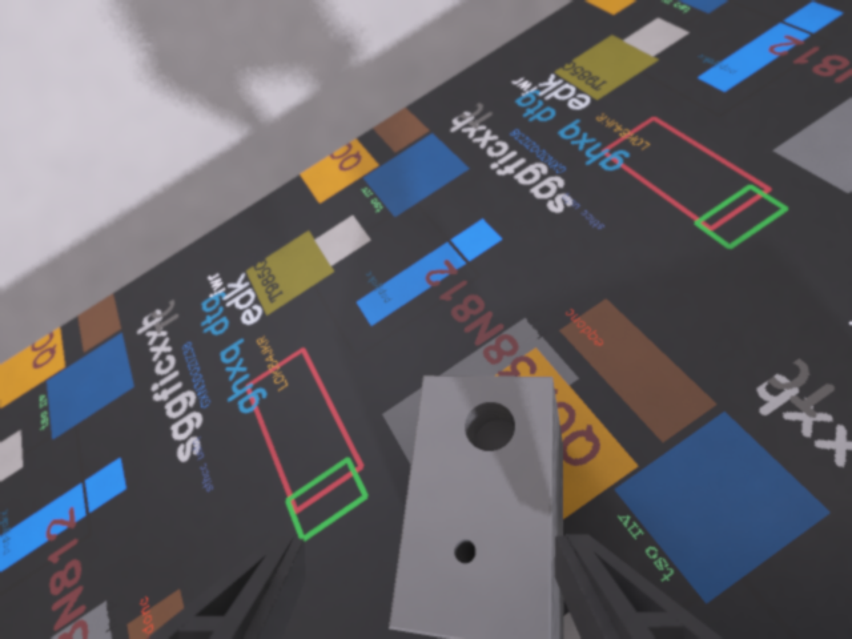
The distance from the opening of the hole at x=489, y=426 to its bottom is 1.5 cm.
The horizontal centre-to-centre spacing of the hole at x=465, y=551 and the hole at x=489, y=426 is 3.1 cm.
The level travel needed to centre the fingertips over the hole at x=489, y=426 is 3.4 cm.
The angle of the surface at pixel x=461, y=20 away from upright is 0 degrees.
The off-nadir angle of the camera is 34 degrees.
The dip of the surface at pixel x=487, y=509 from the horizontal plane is 0 degrees.
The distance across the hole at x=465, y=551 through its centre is 0.5 cm.
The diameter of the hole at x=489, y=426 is 1.3 cm.
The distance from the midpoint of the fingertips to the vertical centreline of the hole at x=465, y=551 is 0.5 cm.
